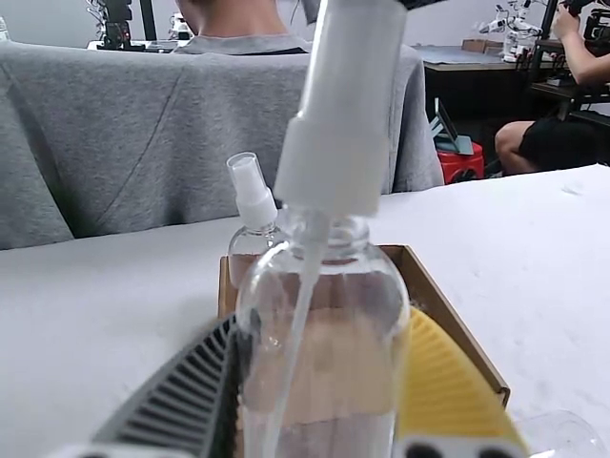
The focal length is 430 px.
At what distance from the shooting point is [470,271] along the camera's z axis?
1.394 feet

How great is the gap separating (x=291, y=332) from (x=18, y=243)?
1.452 ft

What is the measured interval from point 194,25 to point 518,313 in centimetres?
49.9

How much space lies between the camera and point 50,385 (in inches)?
11.89

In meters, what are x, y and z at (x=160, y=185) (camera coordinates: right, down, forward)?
(-0.150, -0.046, 0.445)

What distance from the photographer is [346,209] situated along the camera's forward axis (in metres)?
0.090

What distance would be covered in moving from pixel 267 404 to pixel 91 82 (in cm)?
37.4

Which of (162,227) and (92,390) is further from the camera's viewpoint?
(162,227)

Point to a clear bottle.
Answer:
[325,324]

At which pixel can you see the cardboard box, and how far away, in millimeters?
[447,316], 289 millimeters

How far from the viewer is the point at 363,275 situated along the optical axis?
0.099 meters

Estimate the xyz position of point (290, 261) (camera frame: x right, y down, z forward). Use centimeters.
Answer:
(-0.4, 0.7, 9.9)

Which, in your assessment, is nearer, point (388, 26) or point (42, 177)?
point (388, 26)

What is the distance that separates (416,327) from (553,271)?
0.380 meters

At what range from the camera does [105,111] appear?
0.396m

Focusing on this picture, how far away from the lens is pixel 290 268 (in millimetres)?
99

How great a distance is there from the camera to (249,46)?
0.516 meters

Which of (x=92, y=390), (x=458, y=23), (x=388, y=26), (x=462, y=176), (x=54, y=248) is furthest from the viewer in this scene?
(x=458, y=23)

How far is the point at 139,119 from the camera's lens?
0.405m
